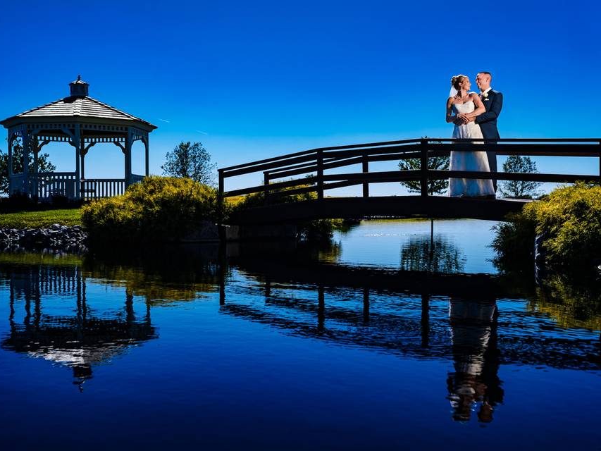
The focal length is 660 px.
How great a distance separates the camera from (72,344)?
611 cm

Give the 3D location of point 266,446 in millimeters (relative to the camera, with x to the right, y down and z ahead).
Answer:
(-184, 1202, 3589)

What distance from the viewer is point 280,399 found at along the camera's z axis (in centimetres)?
440

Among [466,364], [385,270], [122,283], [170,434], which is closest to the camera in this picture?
[170,434]

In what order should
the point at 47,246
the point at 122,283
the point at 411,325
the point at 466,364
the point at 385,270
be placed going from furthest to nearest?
the point at 47,246 → the point at 385,270 → the point at 122,283 → the point at 411,325 → the point at 466,364

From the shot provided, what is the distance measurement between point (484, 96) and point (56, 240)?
15.6 meters

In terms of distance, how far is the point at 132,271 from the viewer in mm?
13133

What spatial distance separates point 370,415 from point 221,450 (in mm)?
1034

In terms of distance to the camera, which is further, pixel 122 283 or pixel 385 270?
pixel 385 270

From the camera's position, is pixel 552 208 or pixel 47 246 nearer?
pixel 552 208

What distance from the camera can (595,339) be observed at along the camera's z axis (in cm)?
650

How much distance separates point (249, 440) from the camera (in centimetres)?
367

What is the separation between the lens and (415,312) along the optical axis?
8.06m

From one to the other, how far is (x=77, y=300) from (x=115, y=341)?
313 centimetres

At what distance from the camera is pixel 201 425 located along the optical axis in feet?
12.8

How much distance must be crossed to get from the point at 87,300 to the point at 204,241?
13.7m

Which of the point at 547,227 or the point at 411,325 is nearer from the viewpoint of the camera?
the point at 411,325

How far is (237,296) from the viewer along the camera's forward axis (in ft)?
31.4

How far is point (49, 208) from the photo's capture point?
2980 cm

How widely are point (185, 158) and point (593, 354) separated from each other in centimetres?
5832

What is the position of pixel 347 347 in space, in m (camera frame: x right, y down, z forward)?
(0.43, 1.12, 6.07)

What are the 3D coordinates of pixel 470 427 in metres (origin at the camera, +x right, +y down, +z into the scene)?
(0.99, 1.18, 3.88)

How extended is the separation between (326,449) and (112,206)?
1980 cm
